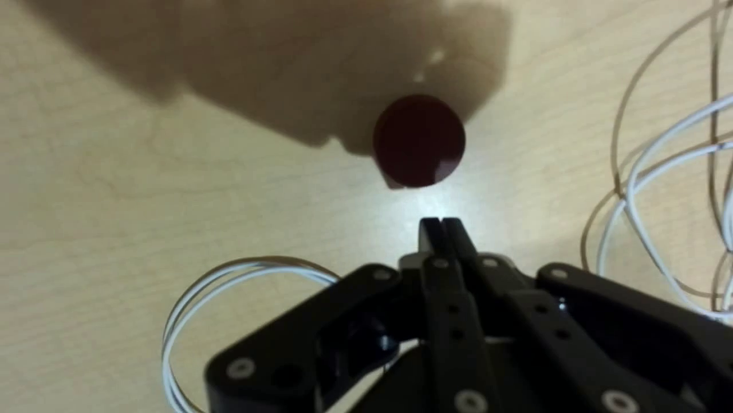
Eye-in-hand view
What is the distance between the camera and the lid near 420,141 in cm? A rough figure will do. 17
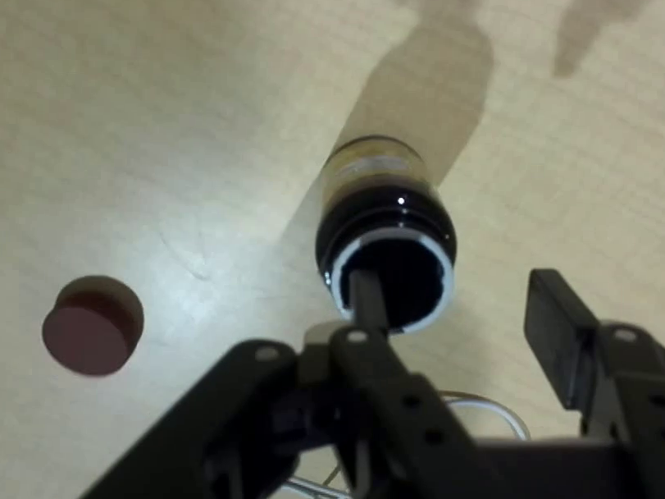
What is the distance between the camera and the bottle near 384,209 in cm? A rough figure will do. 18
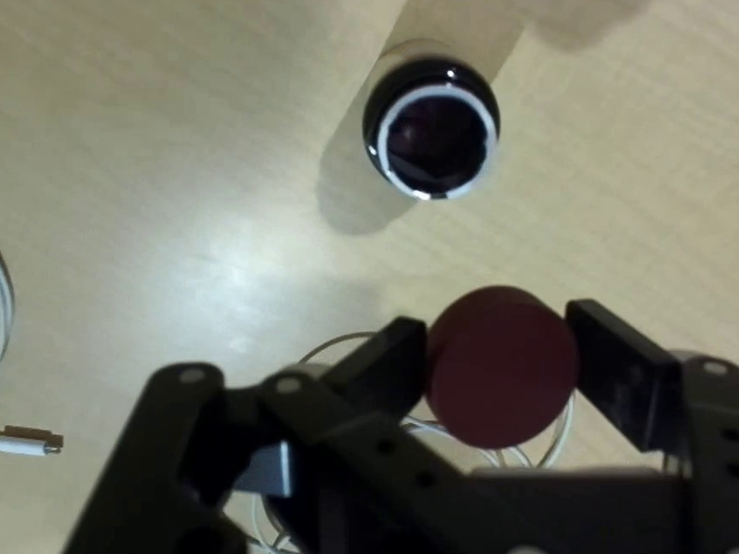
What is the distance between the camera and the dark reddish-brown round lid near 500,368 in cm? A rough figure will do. 16
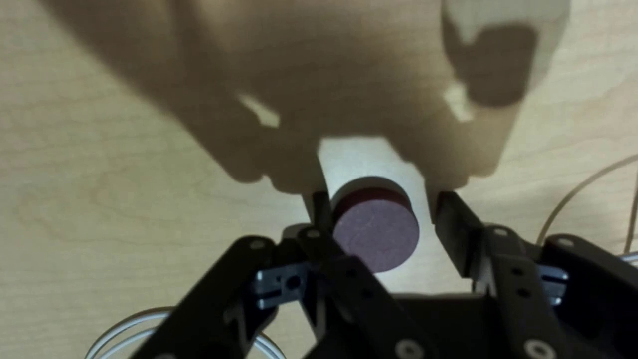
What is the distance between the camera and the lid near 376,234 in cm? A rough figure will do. 15
